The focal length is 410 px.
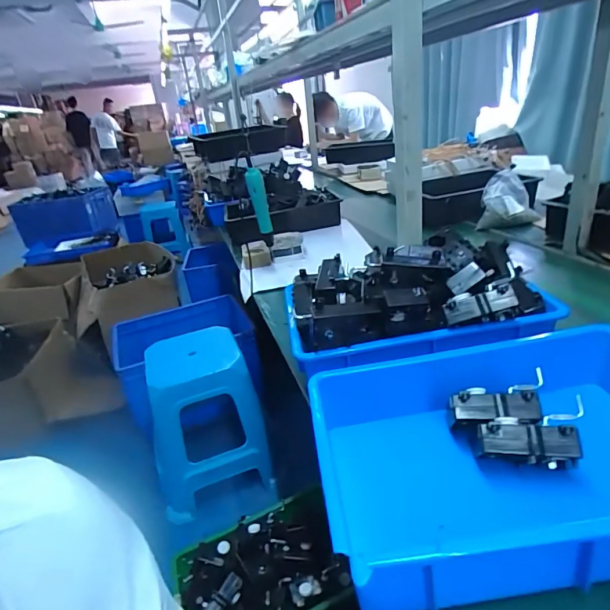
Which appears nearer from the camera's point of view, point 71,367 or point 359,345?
point 359,345

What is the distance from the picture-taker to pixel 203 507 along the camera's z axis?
1.379 metres

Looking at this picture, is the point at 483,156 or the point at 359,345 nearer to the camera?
the point at 359,345

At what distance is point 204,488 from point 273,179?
1.230 metres

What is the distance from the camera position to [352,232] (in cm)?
145.4

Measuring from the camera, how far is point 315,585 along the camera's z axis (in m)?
0.880

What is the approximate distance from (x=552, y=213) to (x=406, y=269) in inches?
27.58

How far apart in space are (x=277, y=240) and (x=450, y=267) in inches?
28.17

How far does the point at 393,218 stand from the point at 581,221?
75.9cm

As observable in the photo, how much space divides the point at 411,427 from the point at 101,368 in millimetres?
2116

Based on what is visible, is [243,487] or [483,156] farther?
[483,156]

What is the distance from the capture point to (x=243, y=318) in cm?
180.5

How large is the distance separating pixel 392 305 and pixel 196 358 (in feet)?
2.976

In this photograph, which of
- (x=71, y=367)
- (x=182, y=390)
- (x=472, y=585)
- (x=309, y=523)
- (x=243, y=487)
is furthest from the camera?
(x=71, y=367)

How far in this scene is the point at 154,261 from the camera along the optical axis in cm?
250.8

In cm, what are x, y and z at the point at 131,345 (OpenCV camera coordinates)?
(-84.2, 19.9, 200.7)

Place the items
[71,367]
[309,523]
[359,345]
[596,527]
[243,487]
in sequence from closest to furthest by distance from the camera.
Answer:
[596,527], [359,345], [309,523], [243,487], [71,367]

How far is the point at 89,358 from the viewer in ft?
7.439

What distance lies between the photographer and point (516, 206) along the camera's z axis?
1.265 m

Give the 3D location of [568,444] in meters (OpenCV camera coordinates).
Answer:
(0.282, 0.149, 0.442)

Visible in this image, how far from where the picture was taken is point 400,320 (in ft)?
2.022

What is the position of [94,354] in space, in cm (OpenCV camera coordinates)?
(-117.8, 27.8, 231.2)

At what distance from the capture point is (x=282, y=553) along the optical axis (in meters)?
0.947
